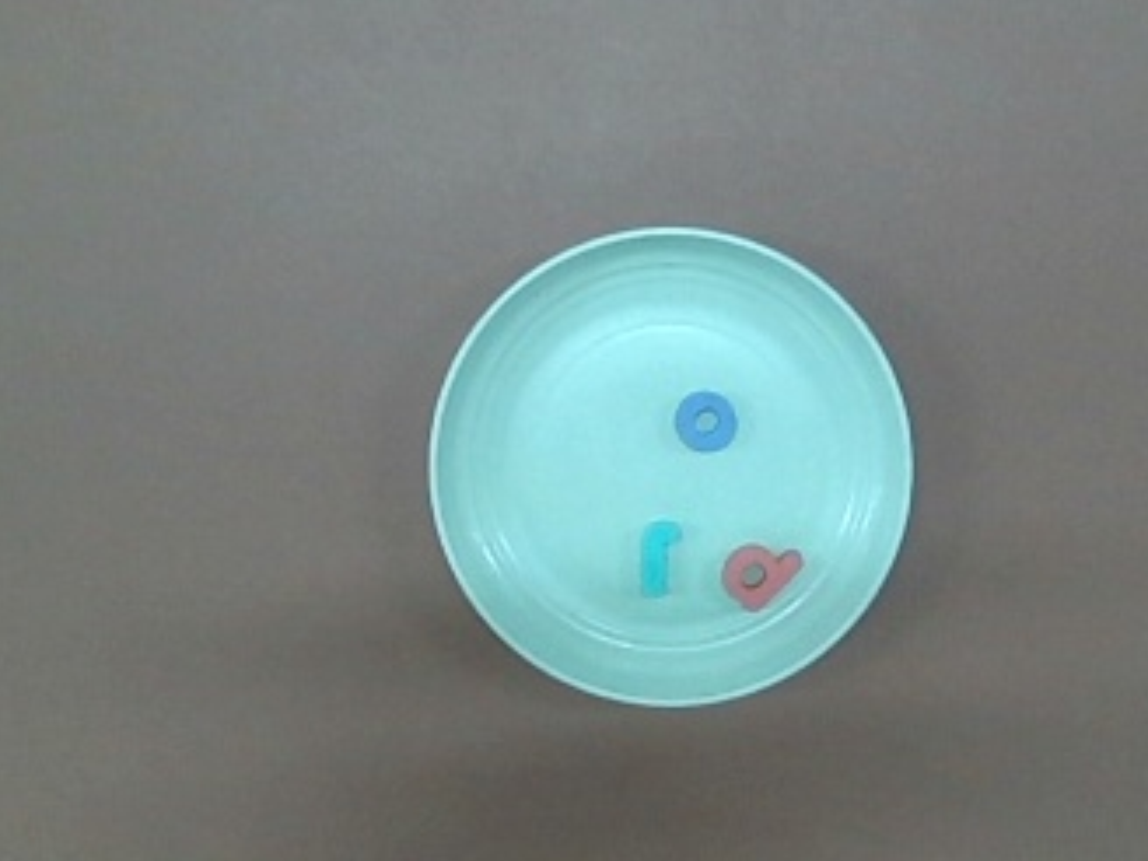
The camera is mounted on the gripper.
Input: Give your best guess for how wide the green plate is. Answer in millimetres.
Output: 196 mm
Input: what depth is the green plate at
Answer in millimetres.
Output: 575 mm
